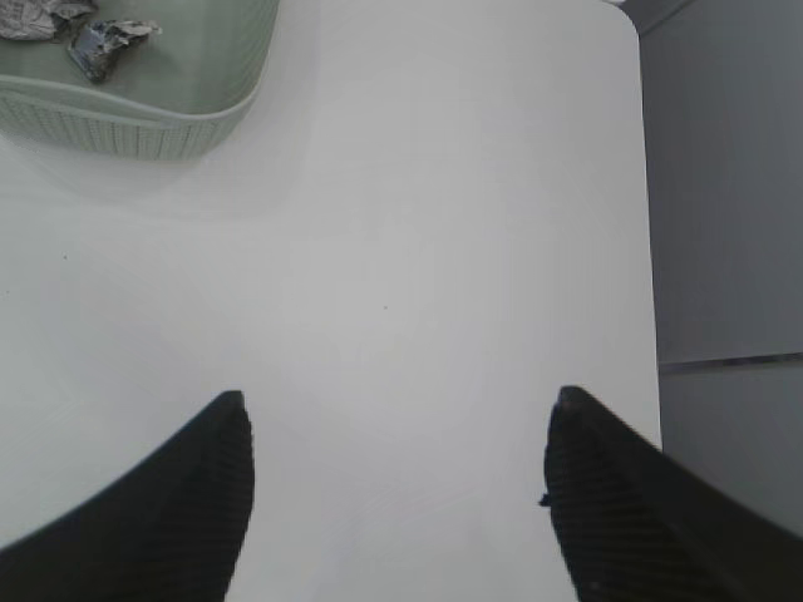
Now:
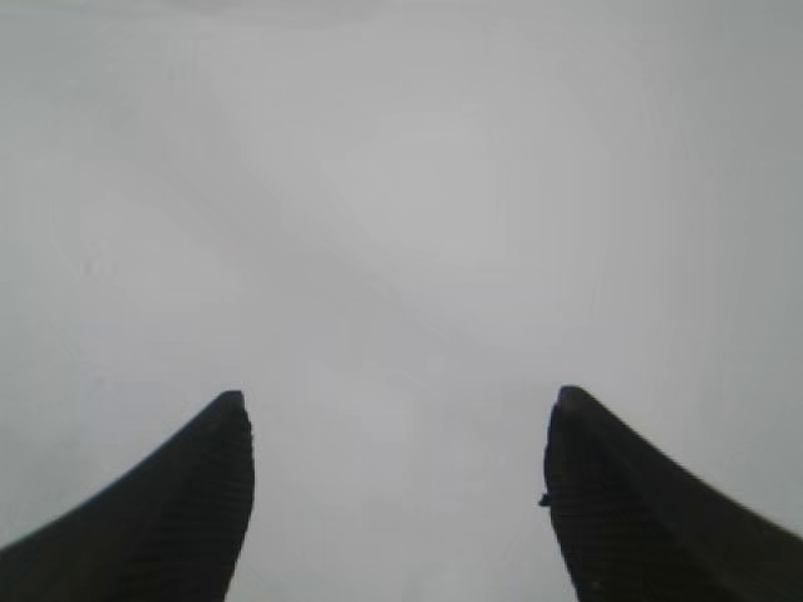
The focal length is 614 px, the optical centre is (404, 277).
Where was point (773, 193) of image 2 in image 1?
[611, 389]
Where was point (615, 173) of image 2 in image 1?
[477, 366]
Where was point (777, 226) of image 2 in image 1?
hidden
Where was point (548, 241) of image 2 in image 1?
[416, 427]
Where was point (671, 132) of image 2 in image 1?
[524, 332]
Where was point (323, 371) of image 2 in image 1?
hidden
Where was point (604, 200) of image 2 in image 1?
[467, 390]
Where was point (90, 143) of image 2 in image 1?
out of view
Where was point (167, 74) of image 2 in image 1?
[56, 256]
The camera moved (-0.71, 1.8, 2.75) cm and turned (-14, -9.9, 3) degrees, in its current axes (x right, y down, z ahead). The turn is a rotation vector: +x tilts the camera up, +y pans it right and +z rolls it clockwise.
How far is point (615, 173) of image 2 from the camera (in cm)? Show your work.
Match in image 1: (477, 366)
Lens distortion: small
Without the rotation = (477, 366) rotated by (14, 9.9, -3) degrees = (589, 208)
Disparity in y = 208 − 173 = 35 px
Pixels from centre = 208 − 277 = -69 px
Depth = (focal length × move down − pixels from centre × move ahead) ÷ disparity = (614 × 1.8 − (-69) × 2.75) ÷ 35 = (1105.2 − (-189.75)) ÷ 35 = 1294.95 ÷ 35 = 37.0 cm
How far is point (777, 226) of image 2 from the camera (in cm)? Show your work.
Match in image 1: hidden, so can't triangulate
Depth ≈ 40.1 cm
